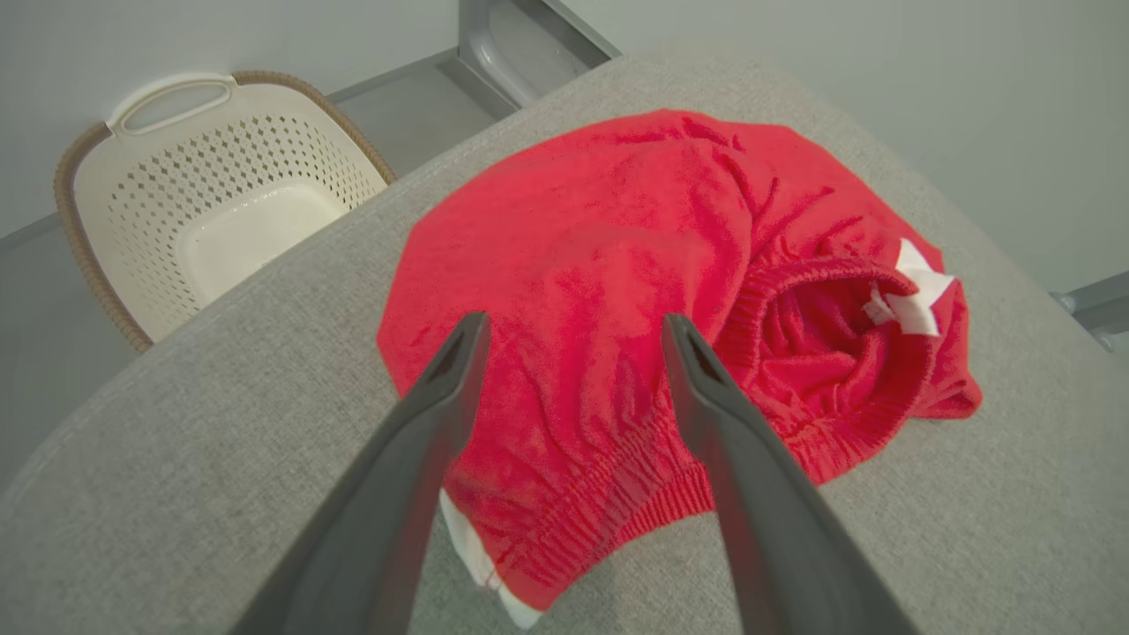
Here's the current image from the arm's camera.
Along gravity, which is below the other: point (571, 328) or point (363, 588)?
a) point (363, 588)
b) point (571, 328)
b)
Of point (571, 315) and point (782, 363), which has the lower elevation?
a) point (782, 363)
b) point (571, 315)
a)
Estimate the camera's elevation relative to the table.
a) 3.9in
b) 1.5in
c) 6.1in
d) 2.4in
c)
